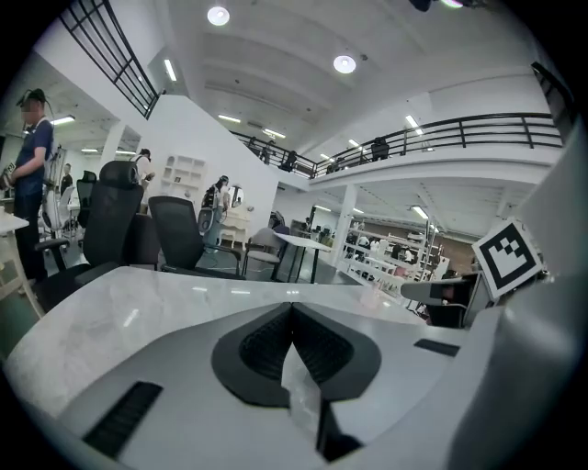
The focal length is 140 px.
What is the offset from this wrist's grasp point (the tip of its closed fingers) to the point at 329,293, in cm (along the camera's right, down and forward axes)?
(15.1, 19.0, 43.9)

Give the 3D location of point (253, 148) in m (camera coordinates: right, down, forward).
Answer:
(-1.431, -3.276, 4.582)

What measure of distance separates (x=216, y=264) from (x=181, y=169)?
7.599 ft

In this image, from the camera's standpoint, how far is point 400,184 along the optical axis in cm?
244.6

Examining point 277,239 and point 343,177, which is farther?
point 343,177

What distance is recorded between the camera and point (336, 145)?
6.14 meters

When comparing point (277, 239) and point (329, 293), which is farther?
point (277, 239)

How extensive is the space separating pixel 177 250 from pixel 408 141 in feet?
14.26

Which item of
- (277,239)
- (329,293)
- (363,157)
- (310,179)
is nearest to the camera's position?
(329,293)

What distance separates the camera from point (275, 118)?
5510 millimetres

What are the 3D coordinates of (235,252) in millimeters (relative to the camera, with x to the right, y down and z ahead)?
(-445, 137, 1057)

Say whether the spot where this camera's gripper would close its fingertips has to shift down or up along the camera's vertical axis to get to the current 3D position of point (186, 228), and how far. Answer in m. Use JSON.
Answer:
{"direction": "up", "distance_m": 0.104}

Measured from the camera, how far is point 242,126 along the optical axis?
6.09 m

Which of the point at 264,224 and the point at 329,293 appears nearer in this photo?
the point at 329,293

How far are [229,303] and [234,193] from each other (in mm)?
3226

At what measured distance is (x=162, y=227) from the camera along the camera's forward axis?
547mm

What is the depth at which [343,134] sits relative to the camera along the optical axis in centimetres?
520.7

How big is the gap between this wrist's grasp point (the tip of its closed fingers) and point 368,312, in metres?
0.50

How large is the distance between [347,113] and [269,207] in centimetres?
449.5

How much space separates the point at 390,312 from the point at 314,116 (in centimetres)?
714.8

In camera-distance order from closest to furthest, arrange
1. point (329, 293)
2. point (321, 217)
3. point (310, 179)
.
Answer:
point (329, 293) < point (310, 179) < point (321, 217)

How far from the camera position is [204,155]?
262.0 cm

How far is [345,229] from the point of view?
3466 millimetres

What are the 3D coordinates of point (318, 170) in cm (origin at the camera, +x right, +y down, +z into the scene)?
(117.0, -286.9, 567.1)

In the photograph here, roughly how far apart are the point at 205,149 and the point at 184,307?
3627mm

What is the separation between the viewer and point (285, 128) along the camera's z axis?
6.05m

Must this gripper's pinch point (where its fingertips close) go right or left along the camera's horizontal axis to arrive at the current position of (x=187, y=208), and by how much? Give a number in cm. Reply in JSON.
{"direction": "left", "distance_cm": 73.5}
